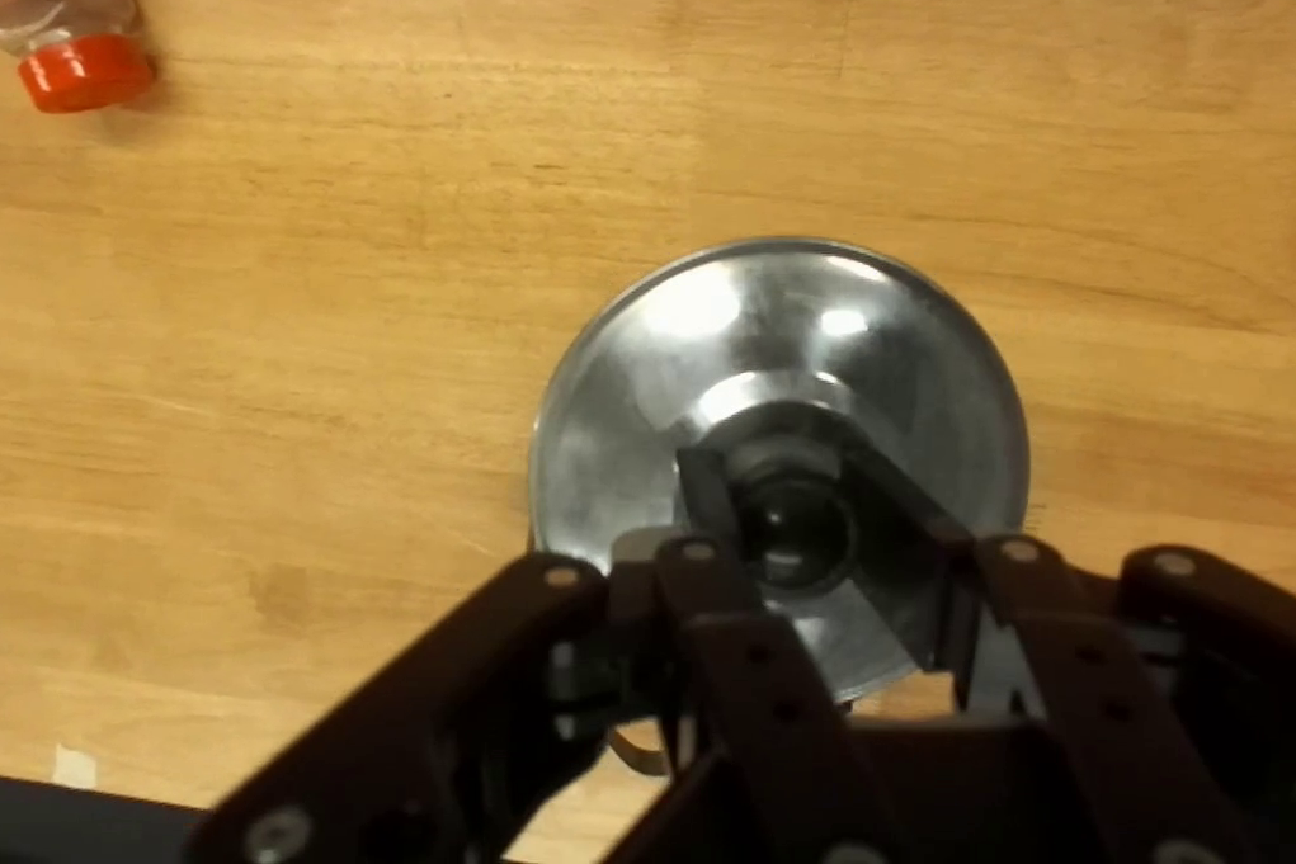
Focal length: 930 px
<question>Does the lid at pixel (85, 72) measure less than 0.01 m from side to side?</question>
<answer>No</answer>
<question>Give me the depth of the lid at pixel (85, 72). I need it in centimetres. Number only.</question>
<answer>34.6</answer>
